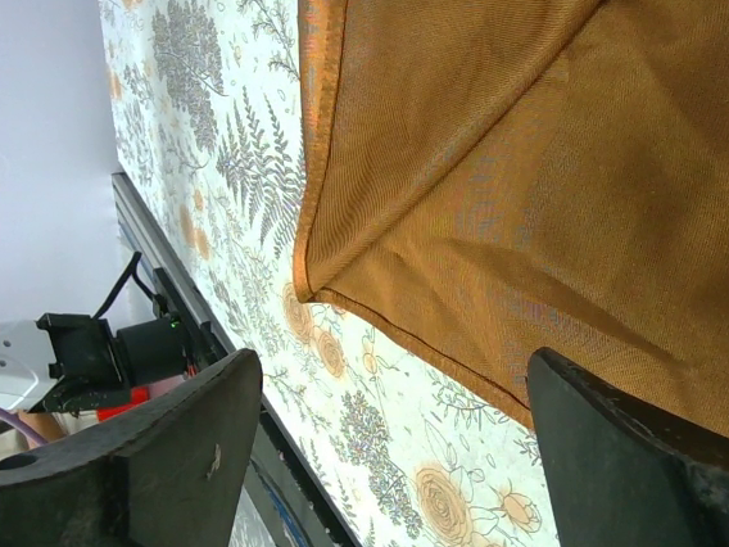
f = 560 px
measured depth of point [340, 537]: 38.1 centimetres
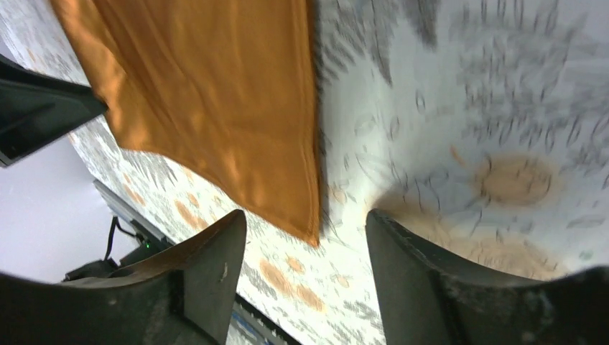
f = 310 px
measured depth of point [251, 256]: 29.5 centimetres
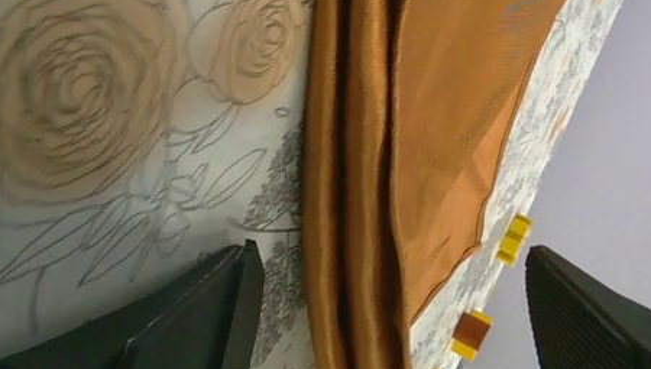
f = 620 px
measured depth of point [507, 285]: 85.2 centimetres
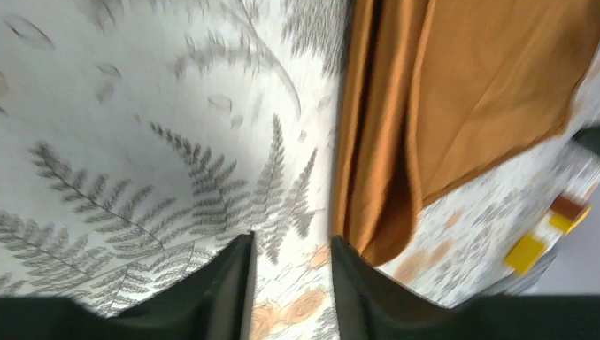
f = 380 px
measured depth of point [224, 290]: 8.9 centimetres
